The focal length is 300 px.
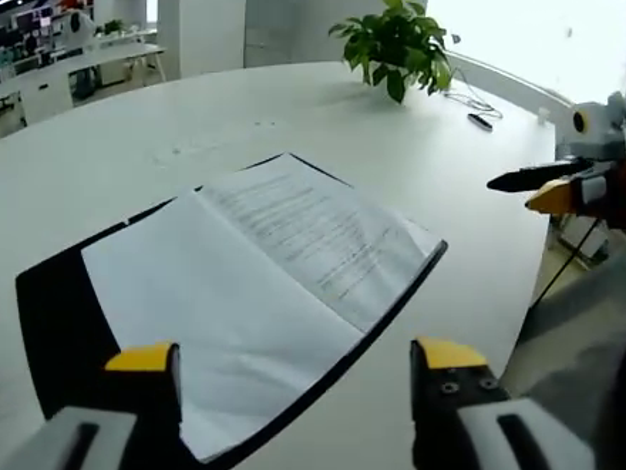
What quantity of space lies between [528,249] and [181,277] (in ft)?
1.651

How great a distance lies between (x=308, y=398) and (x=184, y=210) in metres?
0.280

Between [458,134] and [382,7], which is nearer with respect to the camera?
[458,134]

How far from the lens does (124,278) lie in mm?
282

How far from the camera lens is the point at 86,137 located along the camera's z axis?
0.531 meters

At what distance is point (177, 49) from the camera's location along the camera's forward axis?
217.2cm

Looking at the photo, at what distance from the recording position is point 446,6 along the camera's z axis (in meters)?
1.730

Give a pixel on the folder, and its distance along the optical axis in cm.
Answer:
(70, 325), 22.5 cm

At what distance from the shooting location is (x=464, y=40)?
5.941ft

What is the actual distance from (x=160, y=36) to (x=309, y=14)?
1564 millimetres

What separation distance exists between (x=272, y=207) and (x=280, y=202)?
16mm

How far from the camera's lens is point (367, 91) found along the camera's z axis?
3.132 ft

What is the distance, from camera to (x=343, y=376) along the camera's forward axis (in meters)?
0.245

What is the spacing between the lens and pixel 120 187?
40.5cm

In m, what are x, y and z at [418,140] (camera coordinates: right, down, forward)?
(0.258, -0.222, 0.663)

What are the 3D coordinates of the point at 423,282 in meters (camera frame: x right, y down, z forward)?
(0.130, 0.058, 0.335)

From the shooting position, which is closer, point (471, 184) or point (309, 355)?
point (309, 355)

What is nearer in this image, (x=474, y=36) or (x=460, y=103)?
(x=460, y=103)
